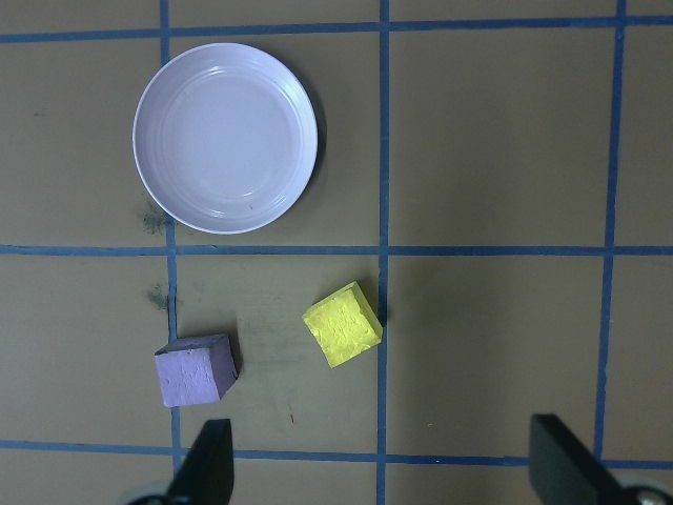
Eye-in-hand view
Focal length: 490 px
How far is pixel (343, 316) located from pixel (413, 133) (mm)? 210 mm
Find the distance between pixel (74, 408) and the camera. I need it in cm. 57.7 cm
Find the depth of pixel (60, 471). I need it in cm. 58.5 cm
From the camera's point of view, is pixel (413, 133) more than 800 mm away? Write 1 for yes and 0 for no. 0
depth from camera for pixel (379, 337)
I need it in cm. 48.5 cm
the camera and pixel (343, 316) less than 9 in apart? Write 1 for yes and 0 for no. 0
